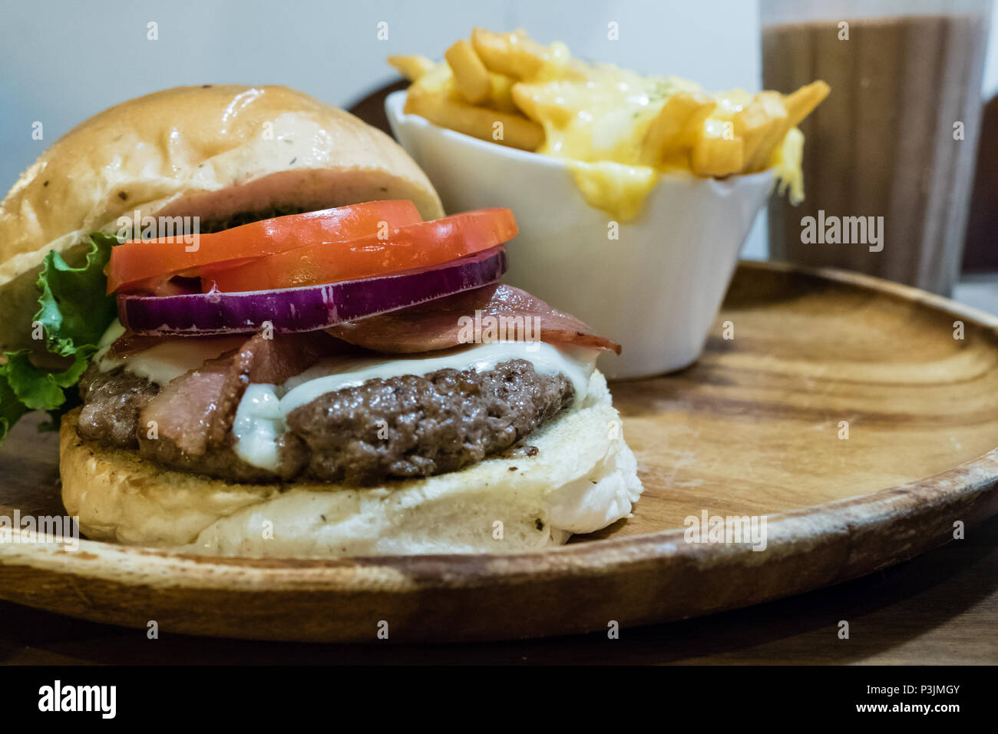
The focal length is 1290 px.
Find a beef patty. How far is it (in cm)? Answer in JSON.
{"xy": [353, 424], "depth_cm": 23.0}
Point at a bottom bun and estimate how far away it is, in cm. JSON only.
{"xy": [368, 515], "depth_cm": 23.1}
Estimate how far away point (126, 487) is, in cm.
23.9
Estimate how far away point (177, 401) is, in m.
0.24
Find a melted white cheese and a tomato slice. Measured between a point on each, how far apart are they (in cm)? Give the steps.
Melted white cheese: at (355, 371), depth ~ 24.5 cm
Tomato slice: at (368, 254), depth ~ 25.2 cm
Gap in the image plane ~ 2.3 cm
Depth gap = 25.2 - 24.5 = 0.7 cm
Total distance = sqrt(gap in the image plane**2 + depth gap**2) = sqrt(2.3**2 + 0.7**2) = 2.4 cm
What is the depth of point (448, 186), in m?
0.34
